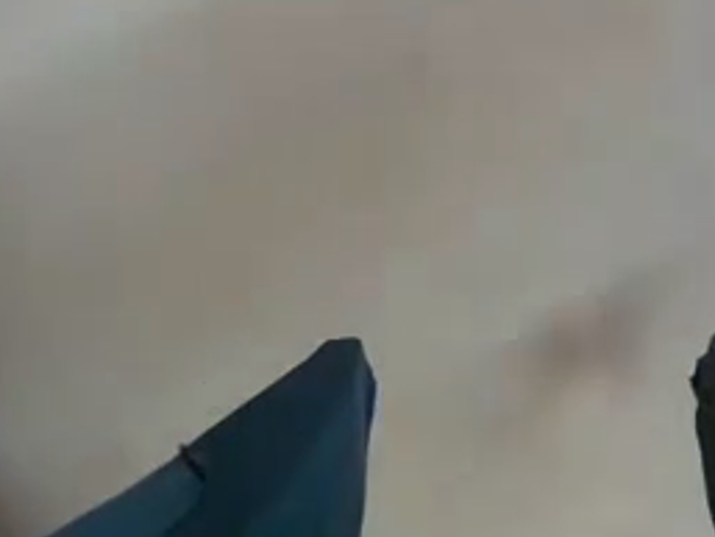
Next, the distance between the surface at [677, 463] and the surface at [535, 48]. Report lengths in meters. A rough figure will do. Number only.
0.16
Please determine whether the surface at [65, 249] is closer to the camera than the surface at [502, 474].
yes
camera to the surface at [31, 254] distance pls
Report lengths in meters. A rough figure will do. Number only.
0.26
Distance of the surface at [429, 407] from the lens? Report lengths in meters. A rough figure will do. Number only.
0.30
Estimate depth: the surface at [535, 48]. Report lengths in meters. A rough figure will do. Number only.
0.27
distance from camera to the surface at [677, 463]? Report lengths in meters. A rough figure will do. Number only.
0.33
